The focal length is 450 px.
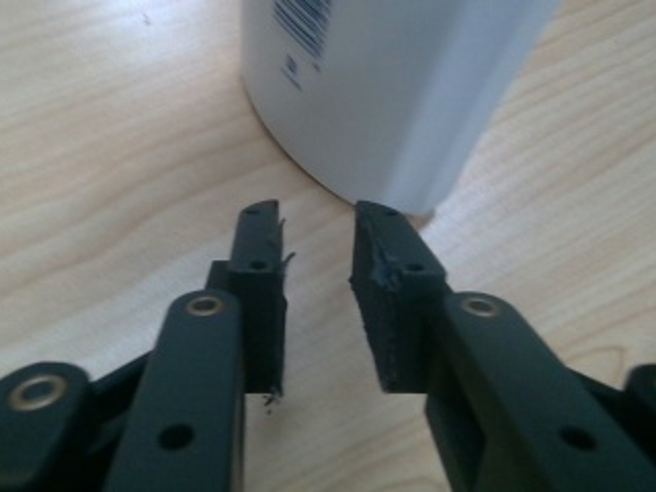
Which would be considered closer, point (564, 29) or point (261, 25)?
point (261, 25)

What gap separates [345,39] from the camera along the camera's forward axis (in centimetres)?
11.5

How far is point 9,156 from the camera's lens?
0.15m

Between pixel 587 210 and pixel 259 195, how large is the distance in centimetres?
12.5

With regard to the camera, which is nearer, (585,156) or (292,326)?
(292,326)

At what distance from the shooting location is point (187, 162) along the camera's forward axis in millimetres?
160

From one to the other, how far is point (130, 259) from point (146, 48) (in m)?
0.10

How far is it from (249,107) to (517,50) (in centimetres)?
10.1

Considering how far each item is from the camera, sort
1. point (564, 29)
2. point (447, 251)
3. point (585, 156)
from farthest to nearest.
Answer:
point (564, 29) > point (585, 156) > point (447, 251)

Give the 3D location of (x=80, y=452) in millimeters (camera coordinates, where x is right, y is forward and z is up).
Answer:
(-32, 54, -27)

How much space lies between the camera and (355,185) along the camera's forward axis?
0.497ft

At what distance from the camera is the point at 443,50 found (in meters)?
0.11

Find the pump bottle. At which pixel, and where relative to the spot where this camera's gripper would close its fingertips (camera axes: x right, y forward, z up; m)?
[388,93], offset (0.016, 0.007, 0.042)

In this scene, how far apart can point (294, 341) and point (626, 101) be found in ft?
0.60

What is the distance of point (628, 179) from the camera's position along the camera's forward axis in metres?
0.19

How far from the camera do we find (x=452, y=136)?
0.424ft

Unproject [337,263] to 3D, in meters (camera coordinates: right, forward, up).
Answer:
(0.003, 0.152, -0.006)

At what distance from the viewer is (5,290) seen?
0.13 metres
